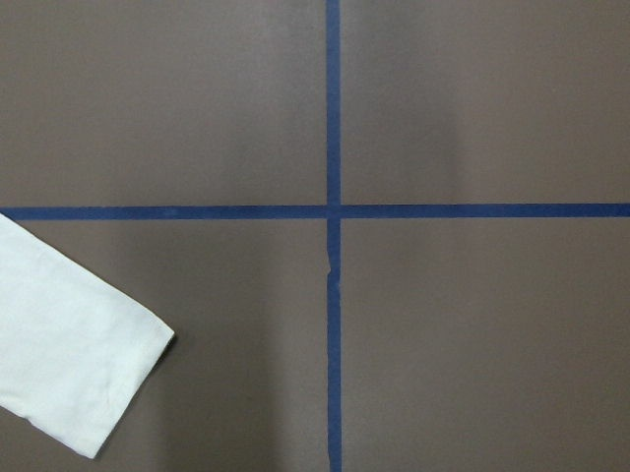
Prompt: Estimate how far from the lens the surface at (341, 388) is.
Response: About 336 millimetres.

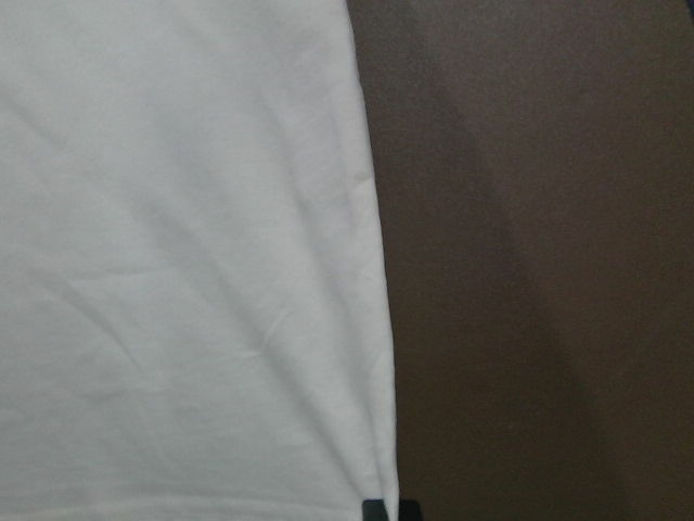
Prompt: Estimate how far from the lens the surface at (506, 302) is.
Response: About 187 millimetres.

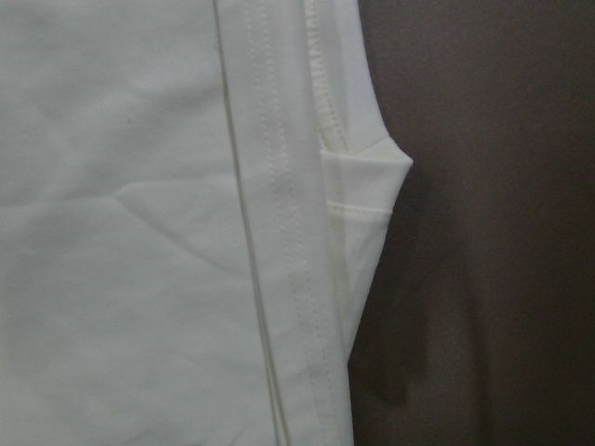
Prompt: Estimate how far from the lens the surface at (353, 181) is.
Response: About 176 millimetres.

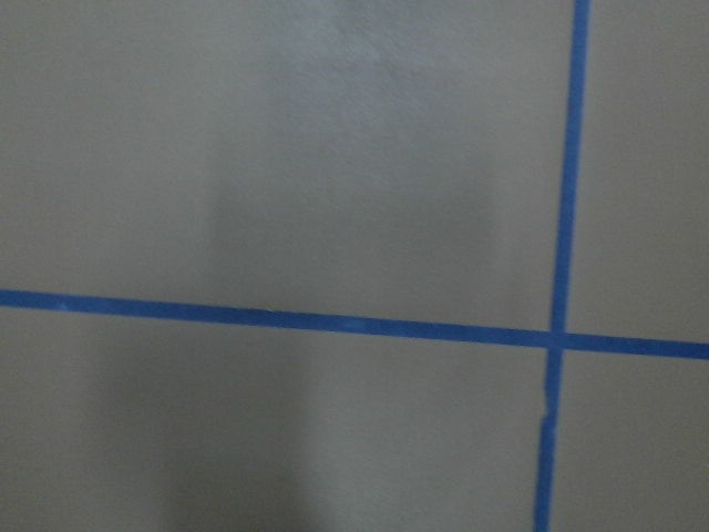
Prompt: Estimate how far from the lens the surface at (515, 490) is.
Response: About 302 millimetres.

